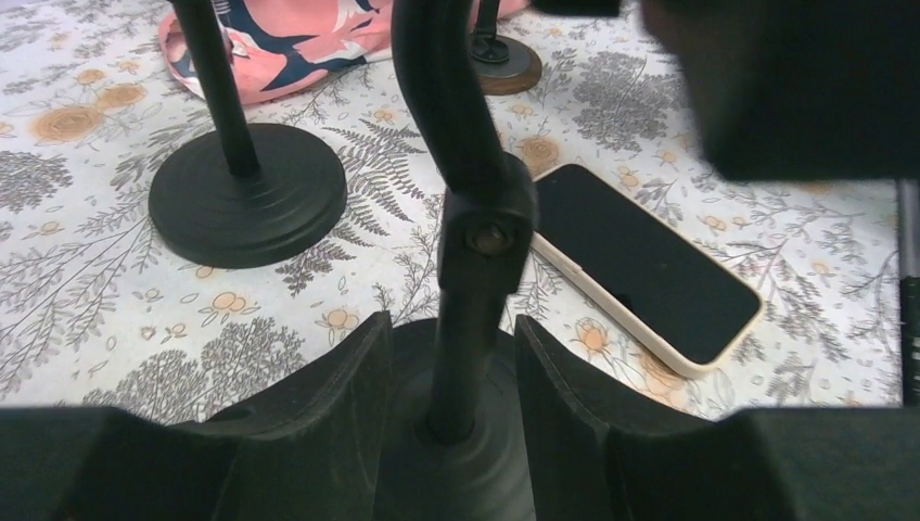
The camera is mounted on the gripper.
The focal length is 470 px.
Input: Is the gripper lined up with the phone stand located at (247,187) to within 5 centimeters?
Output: No
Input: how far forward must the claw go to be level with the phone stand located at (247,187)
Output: 12 centimeters
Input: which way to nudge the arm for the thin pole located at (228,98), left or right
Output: Left
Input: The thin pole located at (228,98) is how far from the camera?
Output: 23 centimeters
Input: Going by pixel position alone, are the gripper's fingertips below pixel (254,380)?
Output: No
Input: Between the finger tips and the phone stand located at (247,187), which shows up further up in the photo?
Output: The phone stand located at (247,187)
